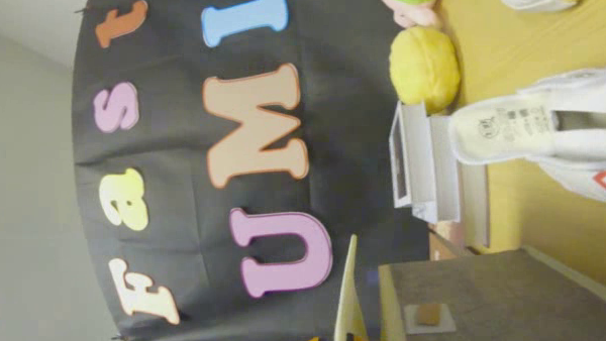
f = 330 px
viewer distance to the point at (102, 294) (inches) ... 48.4
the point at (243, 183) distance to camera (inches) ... 40.9
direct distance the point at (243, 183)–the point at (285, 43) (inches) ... 20.8
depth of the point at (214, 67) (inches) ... 41.3
